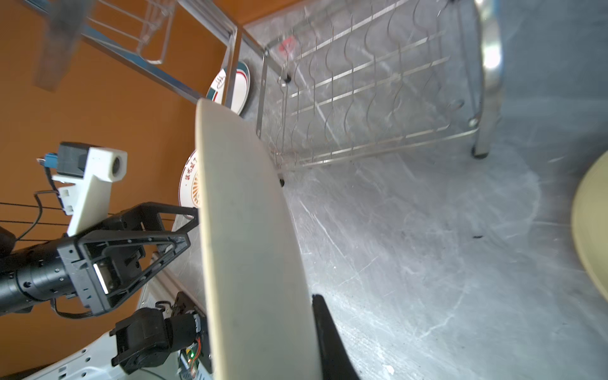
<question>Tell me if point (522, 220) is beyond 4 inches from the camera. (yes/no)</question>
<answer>yes</answer>
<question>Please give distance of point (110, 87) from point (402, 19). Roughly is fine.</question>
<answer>~68 centimetres</answer>
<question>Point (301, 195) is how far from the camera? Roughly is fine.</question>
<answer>~40 centimetres</answer>
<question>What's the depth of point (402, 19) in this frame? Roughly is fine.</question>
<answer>~35 centimetres</answer>
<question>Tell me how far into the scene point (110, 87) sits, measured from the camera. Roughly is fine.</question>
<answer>~54 centimetres</answer>
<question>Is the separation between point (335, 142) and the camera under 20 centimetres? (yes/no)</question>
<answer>no</answer>
